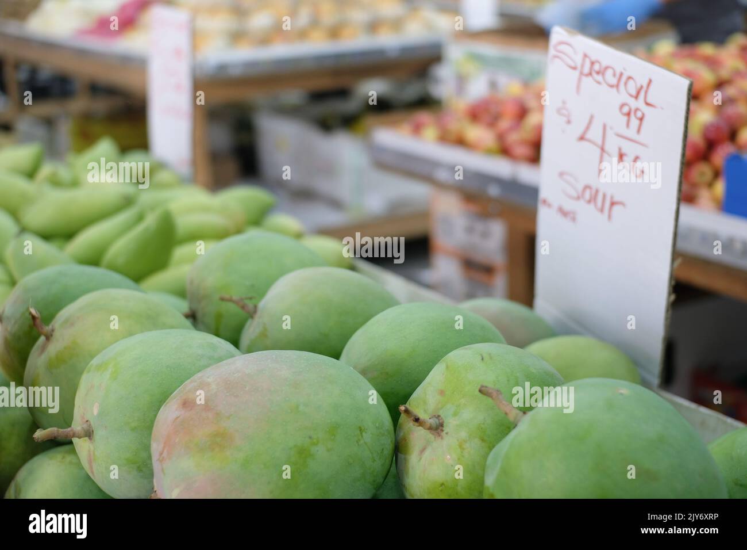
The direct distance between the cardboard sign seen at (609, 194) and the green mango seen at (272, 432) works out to 35.8 centimeters.
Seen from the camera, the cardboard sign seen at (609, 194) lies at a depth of 89.0 centimeters.
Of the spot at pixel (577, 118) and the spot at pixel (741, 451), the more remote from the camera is the spot at pixel (577, 118).
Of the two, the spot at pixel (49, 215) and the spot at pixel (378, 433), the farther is the spot at pixel (49, 215).
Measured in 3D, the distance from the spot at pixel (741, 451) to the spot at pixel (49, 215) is 62.2 centimeters.
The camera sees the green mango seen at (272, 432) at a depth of 64.0 centimeters.
